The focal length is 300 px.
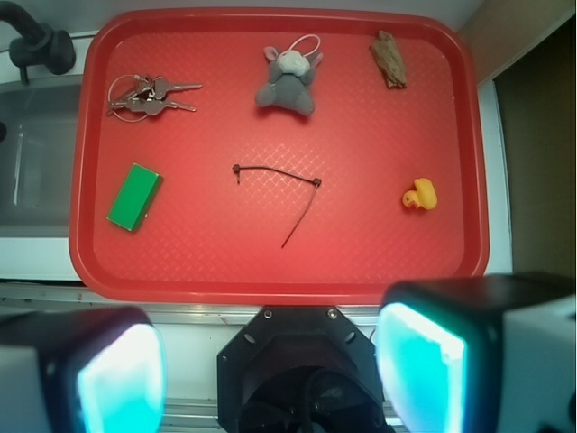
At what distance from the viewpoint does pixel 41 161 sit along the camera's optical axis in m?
0.313

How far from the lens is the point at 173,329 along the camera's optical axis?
0.972ft

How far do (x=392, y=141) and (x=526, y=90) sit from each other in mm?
152

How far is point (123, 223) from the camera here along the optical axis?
291mm

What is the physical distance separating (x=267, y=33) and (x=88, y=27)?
0.210m

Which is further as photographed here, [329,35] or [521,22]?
[329,35]

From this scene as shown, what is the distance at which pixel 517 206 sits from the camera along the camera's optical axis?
0.306 metres

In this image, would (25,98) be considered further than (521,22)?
Yes

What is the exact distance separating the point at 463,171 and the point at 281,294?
229mm

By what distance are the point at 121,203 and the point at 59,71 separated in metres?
0.179

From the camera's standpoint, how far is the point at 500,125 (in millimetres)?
316

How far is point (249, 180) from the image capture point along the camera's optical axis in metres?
0.302

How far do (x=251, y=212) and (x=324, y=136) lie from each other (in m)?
0.108

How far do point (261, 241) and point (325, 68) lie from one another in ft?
0.646

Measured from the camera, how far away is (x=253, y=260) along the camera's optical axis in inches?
11.61

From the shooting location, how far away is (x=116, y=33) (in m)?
0.306

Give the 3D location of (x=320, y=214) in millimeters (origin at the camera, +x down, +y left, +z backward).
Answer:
(-7, -47, -300)

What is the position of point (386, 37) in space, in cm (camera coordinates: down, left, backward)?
(-19.8, -12.1, -30.9)

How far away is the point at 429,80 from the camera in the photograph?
313 mm

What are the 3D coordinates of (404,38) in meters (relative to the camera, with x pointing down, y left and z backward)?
(-0.203, -0.145, -0.316)
